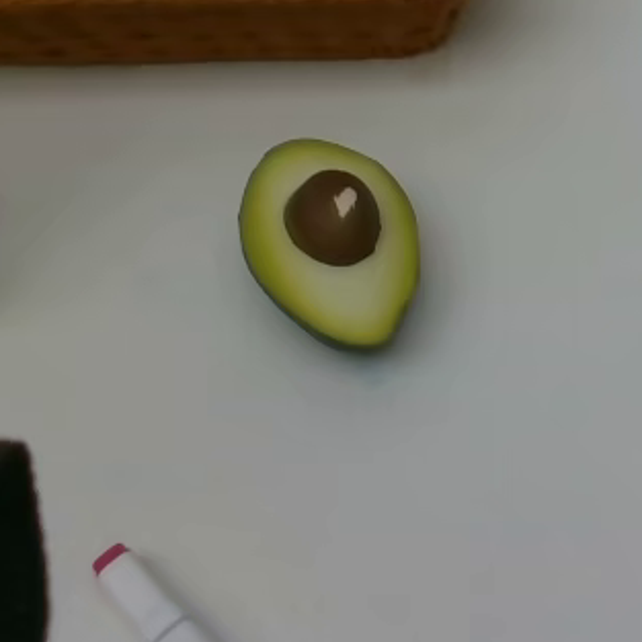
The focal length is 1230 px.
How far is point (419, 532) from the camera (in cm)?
40.7
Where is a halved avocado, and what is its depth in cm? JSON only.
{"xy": [331, 230], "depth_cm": 44.0}
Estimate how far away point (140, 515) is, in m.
0.417
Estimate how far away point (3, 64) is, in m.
0.578
